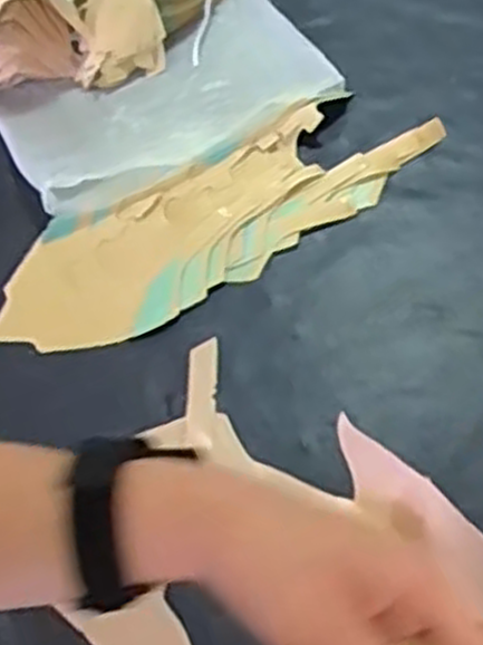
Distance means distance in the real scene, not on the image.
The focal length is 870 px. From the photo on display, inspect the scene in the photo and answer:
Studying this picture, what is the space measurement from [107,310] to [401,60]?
0.37 meters

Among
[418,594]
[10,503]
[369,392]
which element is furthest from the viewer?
[369,392]

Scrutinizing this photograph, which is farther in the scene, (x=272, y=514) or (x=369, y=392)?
(x=369, y=392)

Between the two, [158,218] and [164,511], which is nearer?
[164,511]

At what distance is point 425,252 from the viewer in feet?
2.19

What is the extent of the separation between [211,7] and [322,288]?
39.4 centimetres

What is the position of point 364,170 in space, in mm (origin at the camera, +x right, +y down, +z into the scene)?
(103, -128, 718)

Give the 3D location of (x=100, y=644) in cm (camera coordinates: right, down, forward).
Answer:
(-7.6, 17.7, 53.7)

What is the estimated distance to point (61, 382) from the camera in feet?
2.18

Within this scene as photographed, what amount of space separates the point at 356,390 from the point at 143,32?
0.44 metres

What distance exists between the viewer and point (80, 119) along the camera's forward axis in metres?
0.82

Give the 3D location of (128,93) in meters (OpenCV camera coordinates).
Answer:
(-0.111, -0.224, 0.842)

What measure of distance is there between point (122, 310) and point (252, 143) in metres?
0.19

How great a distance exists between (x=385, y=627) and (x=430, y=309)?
333 millimetres

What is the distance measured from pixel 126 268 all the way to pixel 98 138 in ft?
0.50

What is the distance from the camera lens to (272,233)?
694 millimetres

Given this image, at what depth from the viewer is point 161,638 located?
0.53m

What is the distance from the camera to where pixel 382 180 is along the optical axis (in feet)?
2.33

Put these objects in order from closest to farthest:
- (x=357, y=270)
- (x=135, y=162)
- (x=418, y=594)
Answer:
1. (x=418, y=594)
2. (x=357, y=270)
3. (x=135, y=162)

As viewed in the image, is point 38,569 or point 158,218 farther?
point 158,218

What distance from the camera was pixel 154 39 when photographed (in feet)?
2.76

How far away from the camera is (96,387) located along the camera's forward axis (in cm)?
65.1

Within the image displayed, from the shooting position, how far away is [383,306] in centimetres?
64.8
